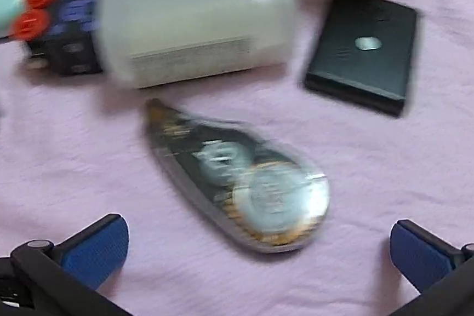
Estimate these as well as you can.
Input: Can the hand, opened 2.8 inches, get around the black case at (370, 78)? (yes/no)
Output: Yes.
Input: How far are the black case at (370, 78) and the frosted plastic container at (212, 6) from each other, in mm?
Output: approx 77 millimeters
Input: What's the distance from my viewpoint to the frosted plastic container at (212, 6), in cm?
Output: 16 centimeters from the camera.
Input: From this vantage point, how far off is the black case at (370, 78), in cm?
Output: About 18 centimeters.
